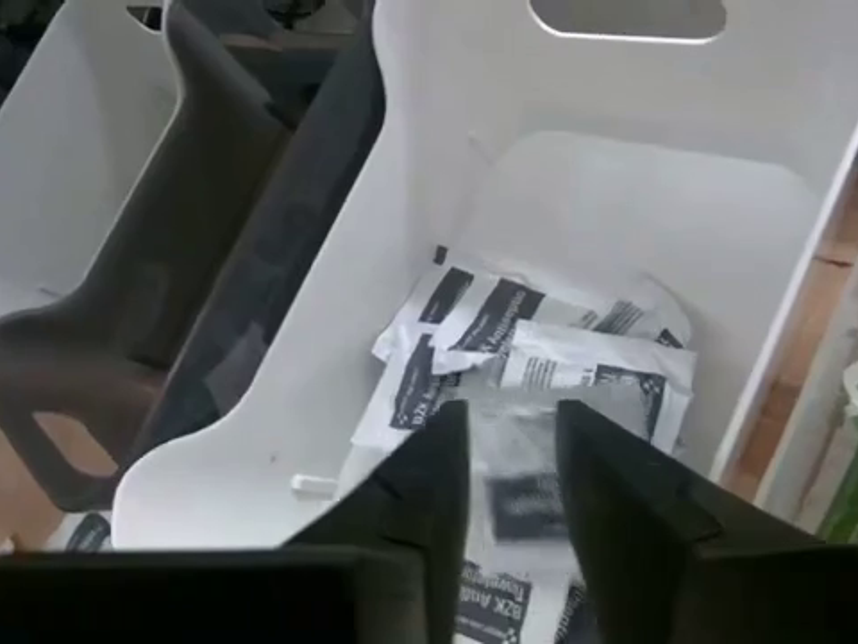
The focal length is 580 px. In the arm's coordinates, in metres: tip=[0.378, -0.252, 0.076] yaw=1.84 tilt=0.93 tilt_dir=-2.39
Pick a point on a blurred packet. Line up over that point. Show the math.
Blurred packet: pixel (512, 510)
Going straight down, the gripper lands at: (635, 478)
Offset right in the picture ≈ -0.028 m
Offset up in the picture ≈ -0.010 m
Picture right, in the arm's axes = (cos(yaw), sin(yaw)) = (cos(1.84), sin(1.84)) = (-0.266, 0.964)
Picture up, in the arm's axes = (-sin(yaw), cos(yaw)) = (-0.964, -0.266)
Move = offset right × picture right + offset up × picture up = -0.028 × (-0.266, 0.964) + (-0.010) × (-0.964, -0.266) = (0.017, -0.024) m
New position = tip + move = (0.378, -0.252) + (0.017, -0.024) = (0.395, -0.276) m
Distance to move = √(0.017² + (-0.024)²) = 0.029 m
Lined up to begin with (within 0.02 m)? 0.029 ≥ 0.02, so no
